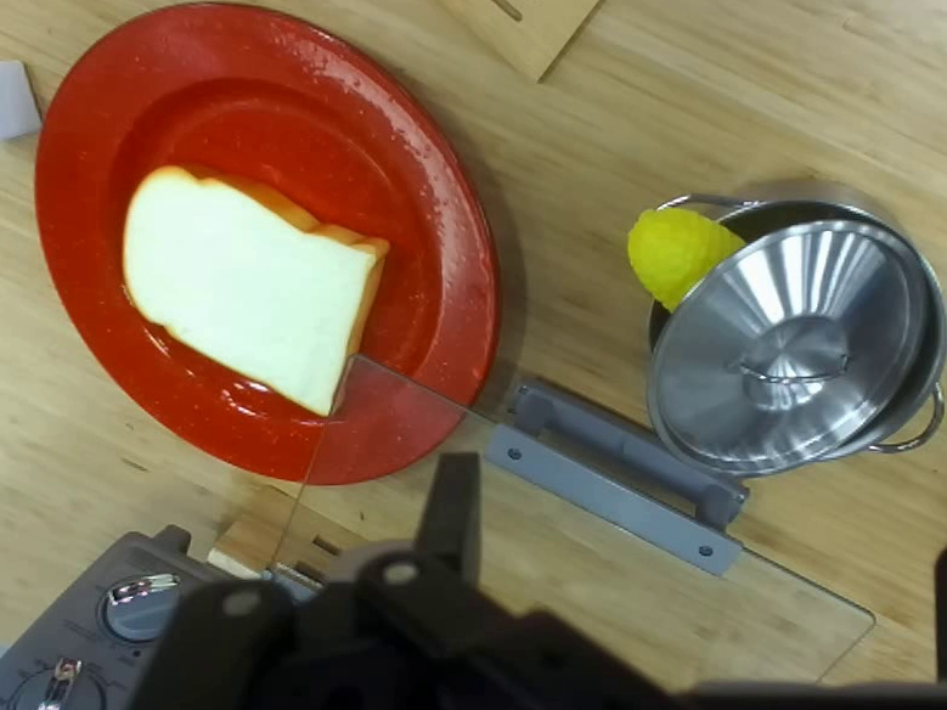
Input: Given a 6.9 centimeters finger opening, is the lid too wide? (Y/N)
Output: Y
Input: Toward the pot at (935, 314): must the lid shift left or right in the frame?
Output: right
